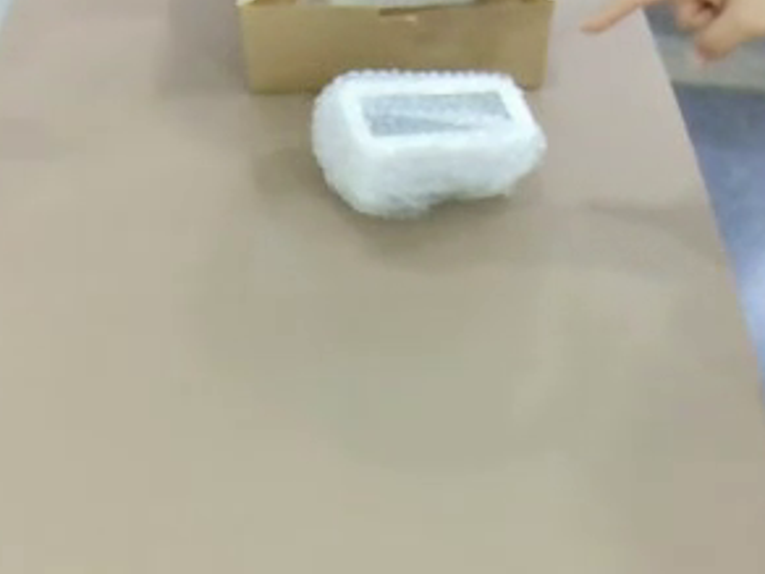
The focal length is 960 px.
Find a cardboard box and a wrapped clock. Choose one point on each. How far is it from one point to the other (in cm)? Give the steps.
Cardboard box: at (279, 35), depth ≈ 70.2 cm
Wrapped clock: at (423, 140), depth ≈ 62.3 cm
Difference in the image plane ≈ 14.8 cm
Depth difference = 70.2 - 62.3 = 7.9 cm
Total distance = √(difference in the image plane² + depth difference²) = √(14.8² + 7.9²) = 16.8 cm
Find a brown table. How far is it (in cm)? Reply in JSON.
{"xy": [289, 431], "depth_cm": 57.7}
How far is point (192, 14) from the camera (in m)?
0.815
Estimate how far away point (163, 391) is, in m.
0.594
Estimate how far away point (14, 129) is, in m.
0.737
